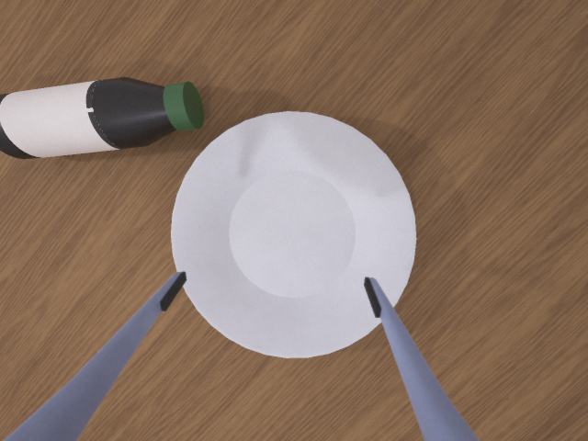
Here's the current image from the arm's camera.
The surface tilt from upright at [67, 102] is 83°.
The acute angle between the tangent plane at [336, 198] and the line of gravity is 90°.
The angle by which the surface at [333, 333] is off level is 29°.
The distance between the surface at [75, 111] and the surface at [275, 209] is 140 millimeters.
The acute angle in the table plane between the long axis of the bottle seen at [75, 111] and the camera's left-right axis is 4°.
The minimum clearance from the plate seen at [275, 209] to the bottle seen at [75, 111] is 14 millimeters.
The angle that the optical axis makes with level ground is 83°.
